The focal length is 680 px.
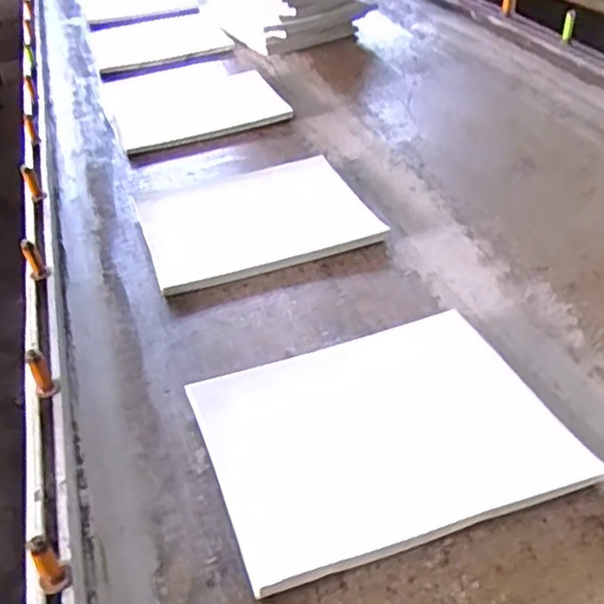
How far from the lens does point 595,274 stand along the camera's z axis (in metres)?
0.724

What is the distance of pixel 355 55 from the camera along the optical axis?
4.596ft

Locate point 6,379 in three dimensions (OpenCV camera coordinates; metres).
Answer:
(-0.826, 0.217, 1.876)

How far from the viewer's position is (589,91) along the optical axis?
1.103 metres

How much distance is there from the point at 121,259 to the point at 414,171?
1.350 feet

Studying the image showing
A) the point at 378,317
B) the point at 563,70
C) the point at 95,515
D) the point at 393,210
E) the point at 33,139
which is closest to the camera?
the point at 95,515

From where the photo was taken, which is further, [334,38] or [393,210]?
[334,38]

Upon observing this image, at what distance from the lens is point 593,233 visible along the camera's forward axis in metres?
0.777

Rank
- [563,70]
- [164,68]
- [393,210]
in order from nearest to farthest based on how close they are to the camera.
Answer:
[393,210] → [563,70] → [164,68]

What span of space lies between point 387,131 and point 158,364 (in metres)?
0.574

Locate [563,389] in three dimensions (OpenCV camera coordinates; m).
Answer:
(0.228, 0.076, 0.597)

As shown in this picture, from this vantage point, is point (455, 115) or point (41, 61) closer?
point (455, 115)

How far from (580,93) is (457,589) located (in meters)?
0.898

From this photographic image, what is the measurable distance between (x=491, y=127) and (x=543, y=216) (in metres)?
0.256

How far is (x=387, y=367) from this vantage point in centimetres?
60.0

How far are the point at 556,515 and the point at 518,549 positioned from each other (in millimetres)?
42

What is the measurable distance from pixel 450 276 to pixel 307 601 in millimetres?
391

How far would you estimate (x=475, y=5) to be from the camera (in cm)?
139.9

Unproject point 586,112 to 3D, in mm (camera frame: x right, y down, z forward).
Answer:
(427, -285, 1031)

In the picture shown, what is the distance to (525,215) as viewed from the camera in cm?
82.2

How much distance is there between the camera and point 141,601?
467 mm

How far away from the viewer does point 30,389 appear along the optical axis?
583 mm
